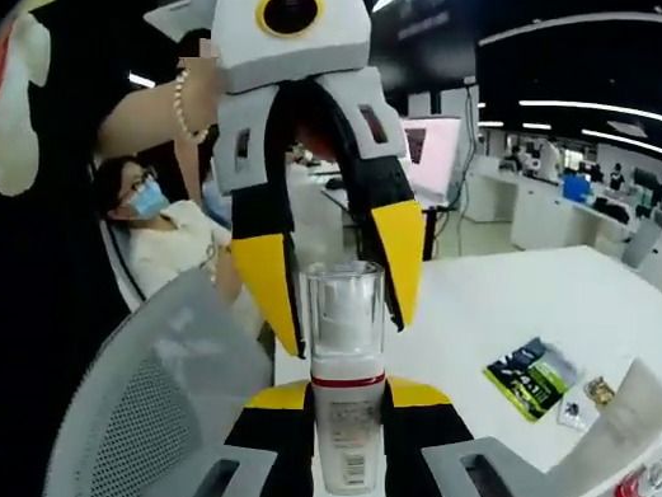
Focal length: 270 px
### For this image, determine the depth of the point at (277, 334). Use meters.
Close to 0.096 meters.

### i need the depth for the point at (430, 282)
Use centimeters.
About 55.1 centimeters from the camera.

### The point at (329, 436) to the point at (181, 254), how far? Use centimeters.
Best guess: 74.9 centimeters.

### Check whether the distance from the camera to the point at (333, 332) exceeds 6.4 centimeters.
yes

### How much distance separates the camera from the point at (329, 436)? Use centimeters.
Roughly 9.2 centimeters.

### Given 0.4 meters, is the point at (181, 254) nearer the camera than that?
no

